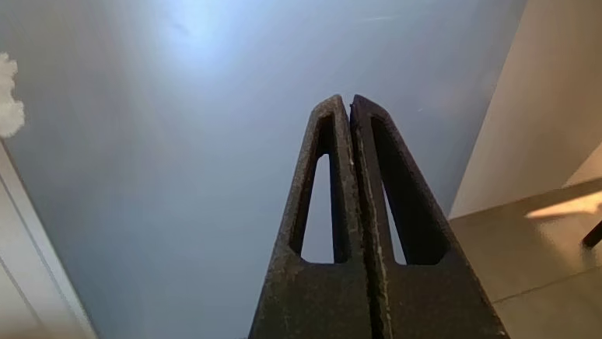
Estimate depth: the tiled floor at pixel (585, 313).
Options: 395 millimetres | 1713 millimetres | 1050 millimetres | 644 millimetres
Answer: 1050 millimetres
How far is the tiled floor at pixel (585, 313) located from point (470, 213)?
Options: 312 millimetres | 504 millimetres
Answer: 312 millimetres
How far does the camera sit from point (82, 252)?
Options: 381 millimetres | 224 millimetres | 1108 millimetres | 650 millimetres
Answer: 650 millimetres
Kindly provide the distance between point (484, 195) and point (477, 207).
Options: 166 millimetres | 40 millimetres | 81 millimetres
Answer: 40 millimetres
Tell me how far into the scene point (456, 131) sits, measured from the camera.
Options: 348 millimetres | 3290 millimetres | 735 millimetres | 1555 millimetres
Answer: 735 millimetres
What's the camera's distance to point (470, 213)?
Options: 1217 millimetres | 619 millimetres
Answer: 1217 millimetres
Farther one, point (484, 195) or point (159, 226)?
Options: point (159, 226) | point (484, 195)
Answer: point (484, 195)
